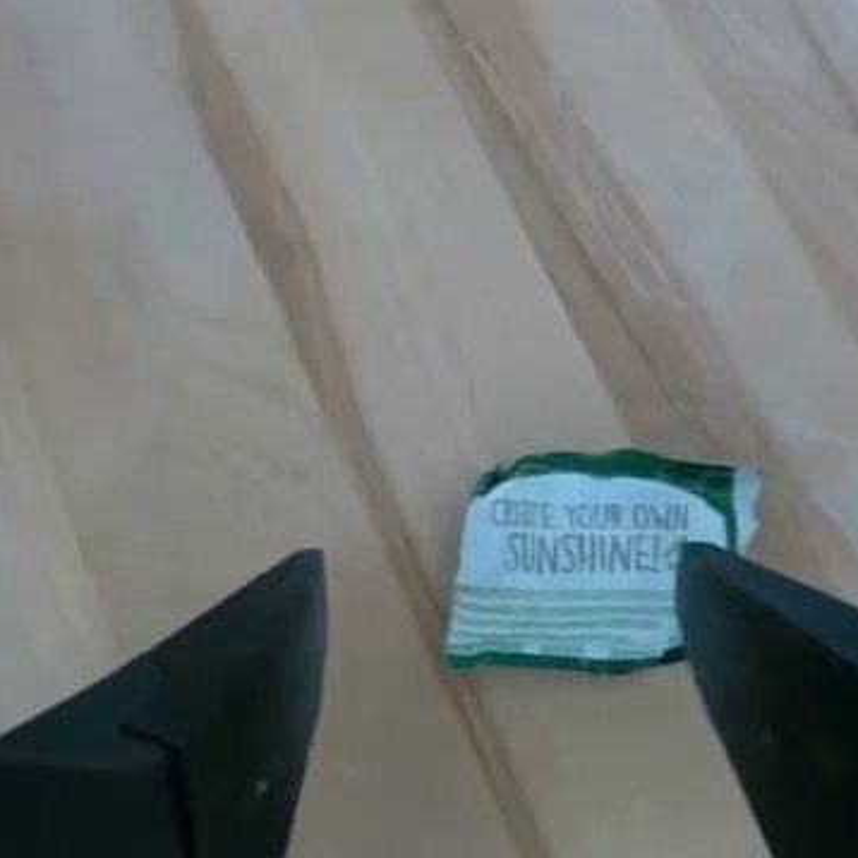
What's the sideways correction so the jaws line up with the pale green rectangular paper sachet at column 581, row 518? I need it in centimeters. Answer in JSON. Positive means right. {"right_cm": 1.4}
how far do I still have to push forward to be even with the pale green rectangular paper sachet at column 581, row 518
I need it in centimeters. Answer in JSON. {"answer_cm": 1.3}
